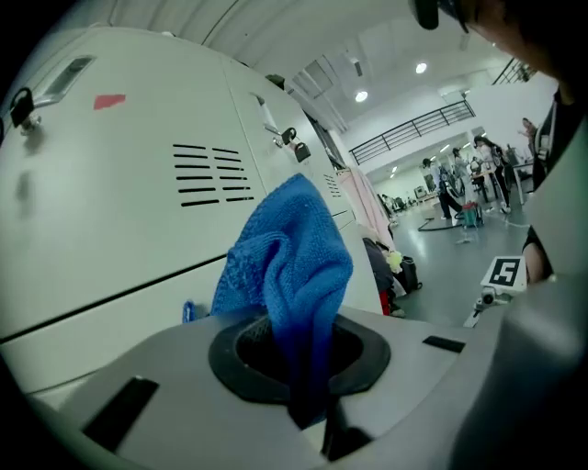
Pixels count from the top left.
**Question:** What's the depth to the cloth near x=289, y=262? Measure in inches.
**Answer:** 2.9 inches

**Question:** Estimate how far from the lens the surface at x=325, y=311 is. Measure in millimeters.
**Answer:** 68 millimeters

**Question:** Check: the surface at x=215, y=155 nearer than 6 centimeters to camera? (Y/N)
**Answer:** N

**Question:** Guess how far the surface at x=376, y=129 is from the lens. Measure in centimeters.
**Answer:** 378.5 centimeters

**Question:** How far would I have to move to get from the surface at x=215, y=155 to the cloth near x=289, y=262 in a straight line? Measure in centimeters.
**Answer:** 11.9 centimeters

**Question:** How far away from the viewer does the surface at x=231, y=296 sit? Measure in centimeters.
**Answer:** 7.9 centimeters

